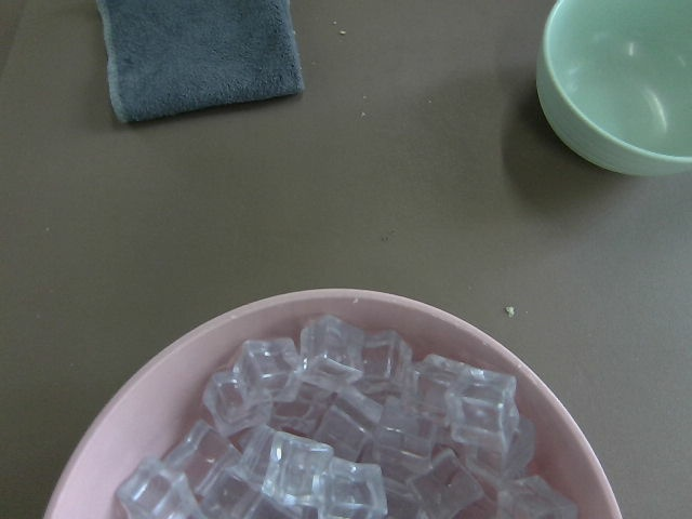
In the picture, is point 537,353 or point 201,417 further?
point 537,353

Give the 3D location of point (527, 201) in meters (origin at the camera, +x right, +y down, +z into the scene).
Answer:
(0.113, -0.035, 0.315)

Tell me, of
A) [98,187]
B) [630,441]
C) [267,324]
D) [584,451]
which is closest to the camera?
[584,451]

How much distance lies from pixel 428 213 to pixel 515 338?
90 mm

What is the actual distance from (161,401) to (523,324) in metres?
0.199

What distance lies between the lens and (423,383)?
205 millimetres

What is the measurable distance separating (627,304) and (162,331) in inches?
10.72

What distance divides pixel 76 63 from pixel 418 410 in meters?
0.320

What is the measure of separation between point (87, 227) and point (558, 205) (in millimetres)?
292

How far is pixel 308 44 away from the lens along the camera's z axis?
0.348 metres

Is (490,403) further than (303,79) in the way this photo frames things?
No

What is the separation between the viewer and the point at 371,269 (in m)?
0.299

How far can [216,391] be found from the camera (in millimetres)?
220

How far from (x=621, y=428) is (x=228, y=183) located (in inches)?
10.59

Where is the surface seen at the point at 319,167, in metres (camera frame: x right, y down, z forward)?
(-0.018, -0.058, 0.319)

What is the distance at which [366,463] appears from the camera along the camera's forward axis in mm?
215

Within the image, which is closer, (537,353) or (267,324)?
(267,324)

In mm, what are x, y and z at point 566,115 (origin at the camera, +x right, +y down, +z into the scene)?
(122, -79, 278)

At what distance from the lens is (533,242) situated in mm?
306

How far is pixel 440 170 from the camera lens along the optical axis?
320 millimetres

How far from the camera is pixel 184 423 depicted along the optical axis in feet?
0.731

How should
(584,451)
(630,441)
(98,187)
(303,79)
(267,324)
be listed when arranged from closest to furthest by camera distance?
(584,451) < (267,324) < (630,441) < (98,187) < (303,79)

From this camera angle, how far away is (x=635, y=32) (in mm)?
323
